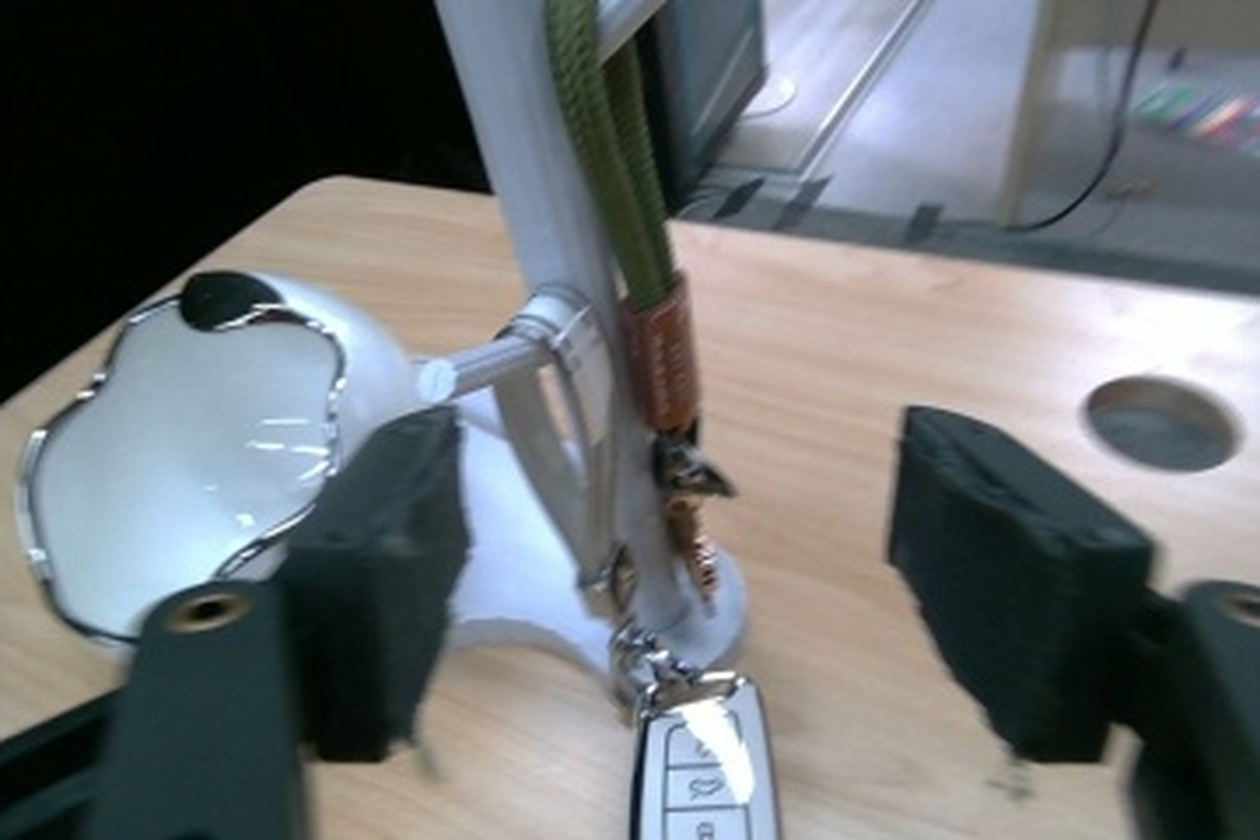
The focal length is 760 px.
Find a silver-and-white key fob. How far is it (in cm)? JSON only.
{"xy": [705, 764], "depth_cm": 19.5}
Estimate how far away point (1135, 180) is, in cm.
141.6
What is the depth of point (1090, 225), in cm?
135.3
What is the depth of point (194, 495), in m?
0.293
